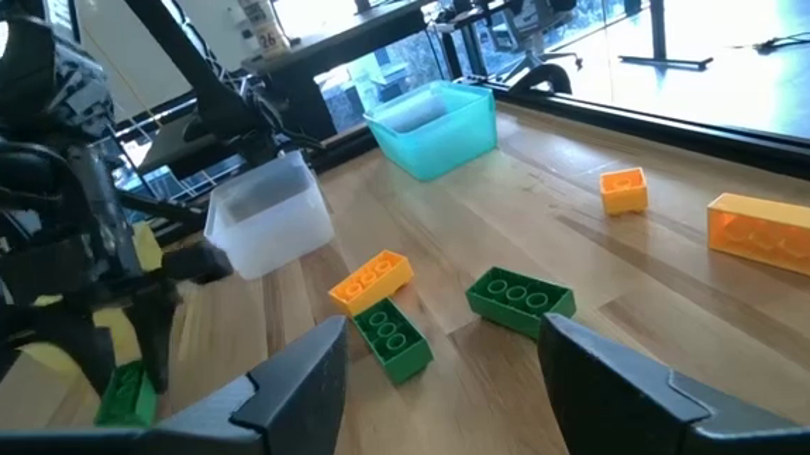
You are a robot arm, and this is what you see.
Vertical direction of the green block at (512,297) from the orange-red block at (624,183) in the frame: down
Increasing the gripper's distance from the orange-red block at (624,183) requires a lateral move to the left.
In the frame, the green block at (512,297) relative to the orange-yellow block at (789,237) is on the left.
